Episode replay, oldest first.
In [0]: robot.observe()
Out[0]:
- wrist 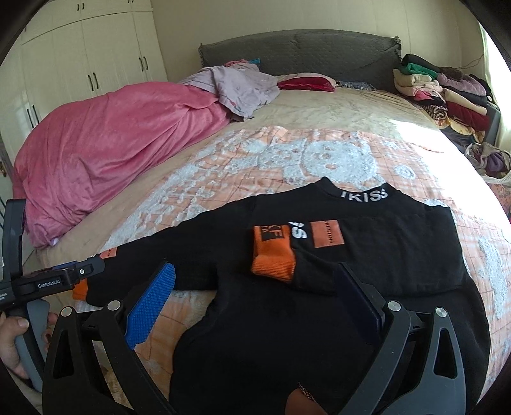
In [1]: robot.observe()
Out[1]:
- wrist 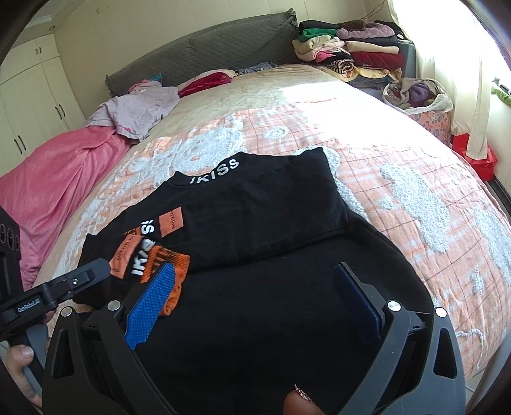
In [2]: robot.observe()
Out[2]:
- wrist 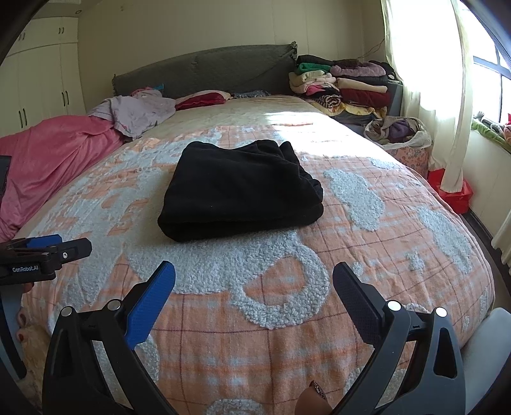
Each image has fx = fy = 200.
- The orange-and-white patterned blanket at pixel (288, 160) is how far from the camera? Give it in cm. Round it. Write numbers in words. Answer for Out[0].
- forty-six centimetres
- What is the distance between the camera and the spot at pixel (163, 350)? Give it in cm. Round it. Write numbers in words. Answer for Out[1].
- fifteen centimetres
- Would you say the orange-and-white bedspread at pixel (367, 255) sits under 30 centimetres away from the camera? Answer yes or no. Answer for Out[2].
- yes
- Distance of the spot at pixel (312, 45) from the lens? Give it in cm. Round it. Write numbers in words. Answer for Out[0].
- one hundred thirty-five centimetres
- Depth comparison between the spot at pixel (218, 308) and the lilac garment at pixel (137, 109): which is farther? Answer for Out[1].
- the lilac garment at pixel (137, 109)
